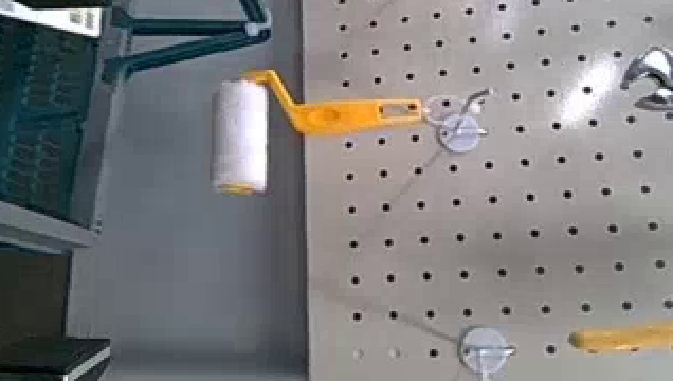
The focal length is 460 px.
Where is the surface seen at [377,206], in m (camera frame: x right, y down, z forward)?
(0.034, 0.013, 0.385)

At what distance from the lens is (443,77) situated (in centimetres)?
39.8

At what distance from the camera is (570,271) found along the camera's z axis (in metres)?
0.351

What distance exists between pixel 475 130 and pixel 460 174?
1.55 inches

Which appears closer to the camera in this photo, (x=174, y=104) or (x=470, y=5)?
(x=470, y=5)

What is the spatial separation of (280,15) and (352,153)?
0.189 m

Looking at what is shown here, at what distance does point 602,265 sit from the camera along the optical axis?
1.142 feet

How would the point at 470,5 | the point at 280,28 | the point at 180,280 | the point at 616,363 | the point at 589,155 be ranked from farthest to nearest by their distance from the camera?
the point at 280,28 > the point at 180,280 > the point at 470,5 > the point at 589,155 > the point at 616,363

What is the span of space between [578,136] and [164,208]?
1.260ft

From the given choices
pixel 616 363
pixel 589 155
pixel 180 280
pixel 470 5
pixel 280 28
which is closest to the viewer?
pixel 616 363

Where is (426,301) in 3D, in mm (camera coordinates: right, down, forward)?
(71, 87, 363)

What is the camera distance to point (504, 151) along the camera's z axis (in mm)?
377

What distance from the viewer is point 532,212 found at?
36.4 centimetres

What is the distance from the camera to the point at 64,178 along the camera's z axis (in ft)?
0.979

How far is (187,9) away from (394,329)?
1.319 feet

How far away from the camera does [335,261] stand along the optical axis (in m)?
0.381

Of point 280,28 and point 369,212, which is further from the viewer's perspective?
point 280,28

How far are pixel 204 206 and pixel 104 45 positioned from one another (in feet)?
0.591

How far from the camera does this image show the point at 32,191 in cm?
30.0

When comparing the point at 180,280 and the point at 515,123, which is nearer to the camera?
the point at 515,123

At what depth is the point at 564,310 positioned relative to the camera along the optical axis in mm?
346

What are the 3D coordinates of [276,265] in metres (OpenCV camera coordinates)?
(-0.056, 0.069, 0.427)

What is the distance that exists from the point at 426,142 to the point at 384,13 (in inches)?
5.21
